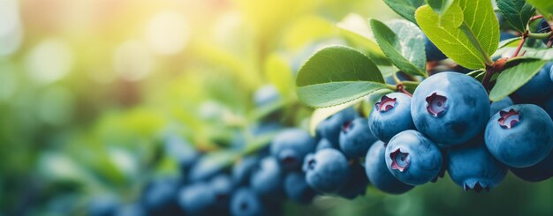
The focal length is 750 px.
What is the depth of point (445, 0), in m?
0.15
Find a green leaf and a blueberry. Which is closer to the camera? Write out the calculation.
Green leaf: pixel (337, 77), depth ≈ 17.1 cm
Blueberry: pixel (450, 108), depth ≈ 14.9 cm
Compare the depths: 14.9 < 17.1
Closer to the camera: blueberry
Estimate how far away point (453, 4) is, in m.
0.15
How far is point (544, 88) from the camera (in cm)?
15.5
